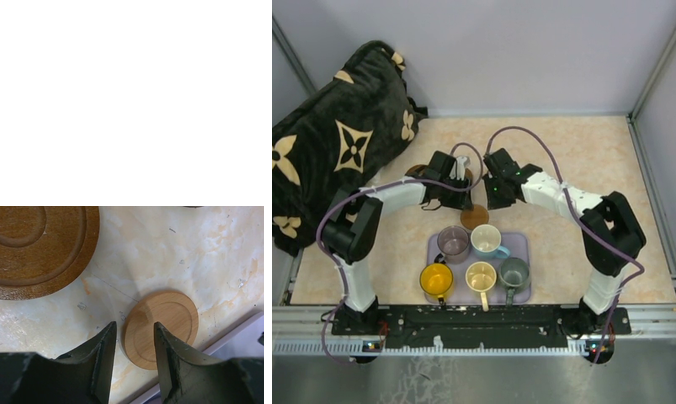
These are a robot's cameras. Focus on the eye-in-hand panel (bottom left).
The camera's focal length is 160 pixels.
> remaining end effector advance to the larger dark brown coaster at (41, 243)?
18 millimetres
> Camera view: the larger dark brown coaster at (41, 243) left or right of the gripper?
left
